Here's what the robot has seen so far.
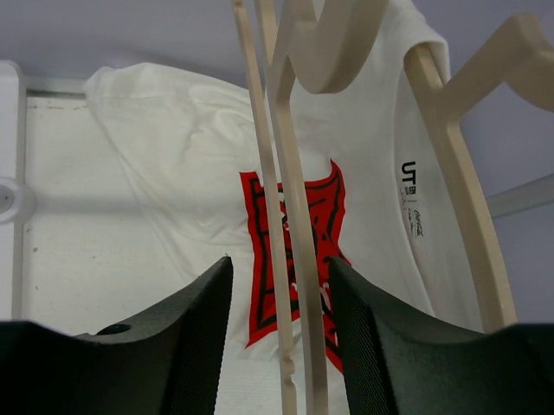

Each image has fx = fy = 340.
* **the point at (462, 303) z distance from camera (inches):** 7.2
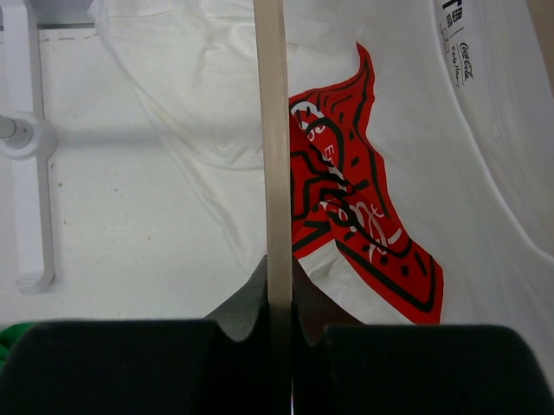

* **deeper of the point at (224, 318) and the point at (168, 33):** point at (168, 33)
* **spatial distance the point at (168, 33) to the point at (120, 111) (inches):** 4.5
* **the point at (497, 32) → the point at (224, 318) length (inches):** 5.8
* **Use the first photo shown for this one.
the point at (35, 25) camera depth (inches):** 15.4
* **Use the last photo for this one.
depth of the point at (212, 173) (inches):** 16.1
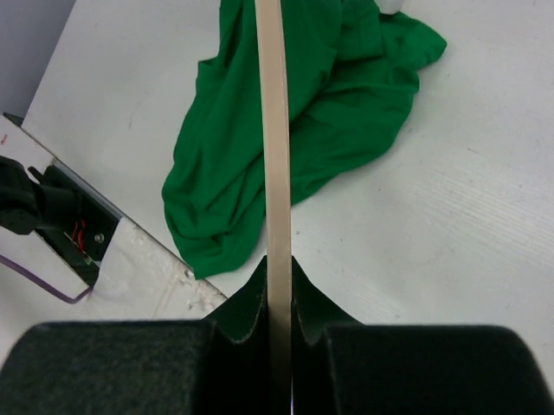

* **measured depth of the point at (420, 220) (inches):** 13.3
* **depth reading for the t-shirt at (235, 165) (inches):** 15.2
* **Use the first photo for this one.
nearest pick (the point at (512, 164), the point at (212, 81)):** point at (512, 164)
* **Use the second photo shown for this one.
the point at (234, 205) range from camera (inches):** 15.9
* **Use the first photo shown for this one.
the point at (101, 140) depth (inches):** 18.1
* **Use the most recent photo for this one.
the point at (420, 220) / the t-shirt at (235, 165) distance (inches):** 8.1
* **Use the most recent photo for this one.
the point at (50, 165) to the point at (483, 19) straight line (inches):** 25.4
